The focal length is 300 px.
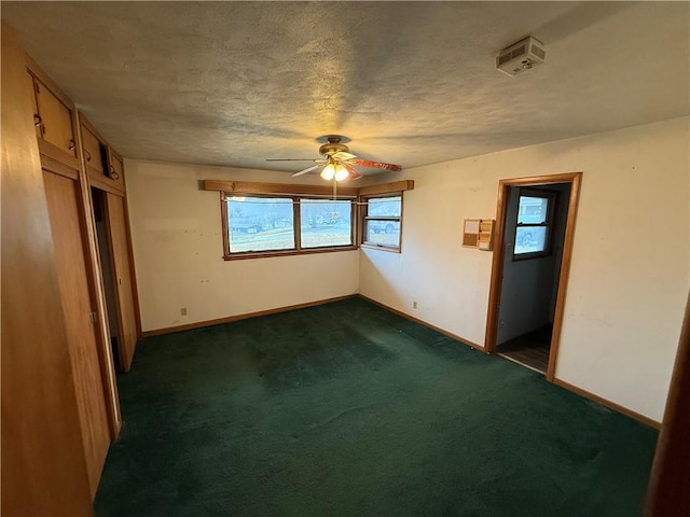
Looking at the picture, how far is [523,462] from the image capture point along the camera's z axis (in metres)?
1.96

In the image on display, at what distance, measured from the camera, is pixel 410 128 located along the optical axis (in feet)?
7.58

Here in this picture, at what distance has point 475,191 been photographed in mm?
3402

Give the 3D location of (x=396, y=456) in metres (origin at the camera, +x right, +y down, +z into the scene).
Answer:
(0.35, 1.34, 2.01)

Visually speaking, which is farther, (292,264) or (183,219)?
(292,264)

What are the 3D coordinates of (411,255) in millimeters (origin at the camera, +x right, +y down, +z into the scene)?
(983, -40, 4391)

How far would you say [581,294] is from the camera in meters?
2.64

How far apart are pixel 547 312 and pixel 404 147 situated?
323 cm

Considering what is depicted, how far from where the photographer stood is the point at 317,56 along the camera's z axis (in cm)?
130

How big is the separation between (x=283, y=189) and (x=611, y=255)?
387cm

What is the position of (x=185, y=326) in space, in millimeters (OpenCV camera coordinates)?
(-2181, 939, 4062)

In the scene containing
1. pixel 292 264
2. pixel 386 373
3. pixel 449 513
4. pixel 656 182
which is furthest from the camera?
pixel 292 264

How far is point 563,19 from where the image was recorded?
1059mm

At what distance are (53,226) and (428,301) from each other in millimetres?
3835

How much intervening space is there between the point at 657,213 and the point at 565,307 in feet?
3.28

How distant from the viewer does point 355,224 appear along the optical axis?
5.40 m

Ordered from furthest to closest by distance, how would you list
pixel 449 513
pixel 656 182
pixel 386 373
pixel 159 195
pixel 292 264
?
pixel 292 264 > pixel 159 195 > pixel 386 373 > pixel 656 182 > pixel 449 513

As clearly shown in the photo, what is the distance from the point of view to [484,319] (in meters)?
3.46

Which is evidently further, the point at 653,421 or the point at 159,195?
the point at 159,195

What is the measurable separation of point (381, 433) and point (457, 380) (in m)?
1.07

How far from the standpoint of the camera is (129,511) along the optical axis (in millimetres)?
1629

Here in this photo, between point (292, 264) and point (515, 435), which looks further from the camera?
point (292, 264)

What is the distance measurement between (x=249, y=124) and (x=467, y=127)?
1661mm
